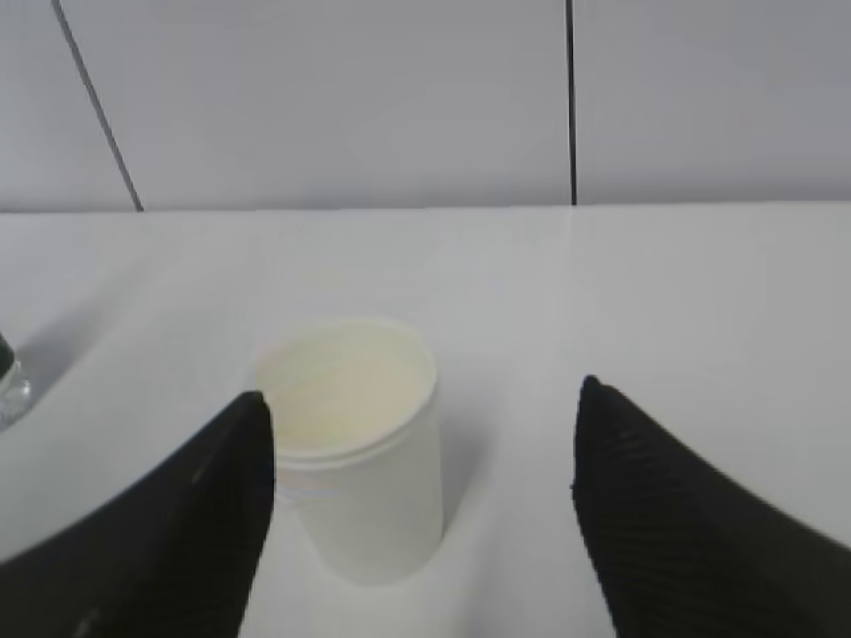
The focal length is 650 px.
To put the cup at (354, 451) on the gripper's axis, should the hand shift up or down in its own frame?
down
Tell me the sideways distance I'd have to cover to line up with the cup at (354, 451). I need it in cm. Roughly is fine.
left: 2
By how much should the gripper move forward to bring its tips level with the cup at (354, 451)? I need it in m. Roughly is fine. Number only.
0.07
